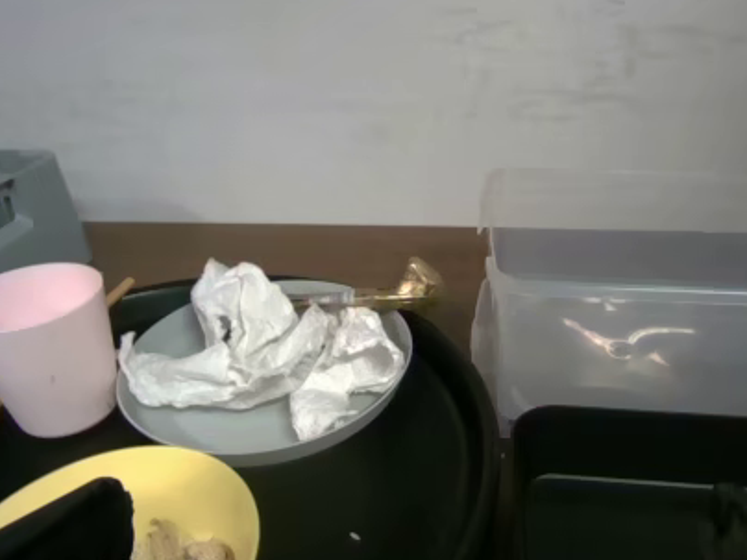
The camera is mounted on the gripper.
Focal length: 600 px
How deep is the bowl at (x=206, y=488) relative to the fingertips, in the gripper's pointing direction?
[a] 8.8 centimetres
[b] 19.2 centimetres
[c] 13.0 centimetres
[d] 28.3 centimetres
[c] 13.0 centimetres
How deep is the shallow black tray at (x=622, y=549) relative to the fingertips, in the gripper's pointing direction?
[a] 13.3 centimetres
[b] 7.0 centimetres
[a] 13.3 centimetres
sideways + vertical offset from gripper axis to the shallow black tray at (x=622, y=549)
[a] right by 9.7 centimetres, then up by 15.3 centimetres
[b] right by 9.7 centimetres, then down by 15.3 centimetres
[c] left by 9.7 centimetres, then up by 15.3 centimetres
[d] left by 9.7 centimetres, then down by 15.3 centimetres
[b] right by 9.7 centimetres, then down by 15.3 centimetres
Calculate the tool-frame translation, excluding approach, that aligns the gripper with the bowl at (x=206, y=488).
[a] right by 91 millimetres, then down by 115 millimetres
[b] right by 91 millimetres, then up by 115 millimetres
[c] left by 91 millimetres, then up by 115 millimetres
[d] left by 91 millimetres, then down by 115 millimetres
[d] left by 91 millimetres, then down by 115 millimetres
